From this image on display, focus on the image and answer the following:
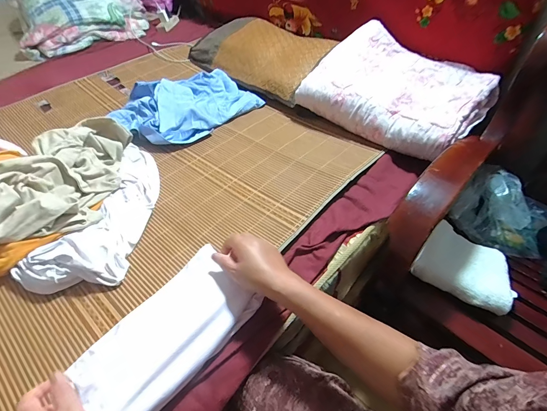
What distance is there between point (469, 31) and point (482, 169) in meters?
0.392

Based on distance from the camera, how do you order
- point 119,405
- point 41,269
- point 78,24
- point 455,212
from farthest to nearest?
1. point 78,24
2. point 455,212
3. point 41,269
4. point 119,405

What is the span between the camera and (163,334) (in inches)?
17.91

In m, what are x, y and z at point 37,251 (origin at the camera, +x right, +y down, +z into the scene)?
(-0.412, 0.081, 0.546)

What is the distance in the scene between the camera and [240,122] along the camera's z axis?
92.3 centimetres

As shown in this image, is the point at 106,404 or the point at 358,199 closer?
the point at 106,404

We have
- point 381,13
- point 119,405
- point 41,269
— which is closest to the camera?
point 119,405

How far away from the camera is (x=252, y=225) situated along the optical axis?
25.02 inches

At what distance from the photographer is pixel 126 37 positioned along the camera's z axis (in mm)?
1369

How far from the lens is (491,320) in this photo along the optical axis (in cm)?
59.6

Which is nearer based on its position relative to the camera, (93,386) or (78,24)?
(93,386)

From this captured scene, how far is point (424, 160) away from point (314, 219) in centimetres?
32.4

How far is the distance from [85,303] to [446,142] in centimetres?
77.5

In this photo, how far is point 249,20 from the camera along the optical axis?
1180mm

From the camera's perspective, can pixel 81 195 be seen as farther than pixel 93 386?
Yes

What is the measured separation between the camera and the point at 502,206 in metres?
0.682

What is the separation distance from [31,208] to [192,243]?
0.938 ft

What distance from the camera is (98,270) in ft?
1.719

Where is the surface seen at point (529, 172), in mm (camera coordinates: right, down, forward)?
(732, -92, 851)

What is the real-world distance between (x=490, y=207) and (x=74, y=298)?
0.879 metres

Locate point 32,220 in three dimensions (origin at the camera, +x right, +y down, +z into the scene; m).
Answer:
(-0.435, 0.027, 0.567)

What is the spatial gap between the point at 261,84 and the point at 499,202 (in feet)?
2.391

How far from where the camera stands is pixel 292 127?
2.920 feet
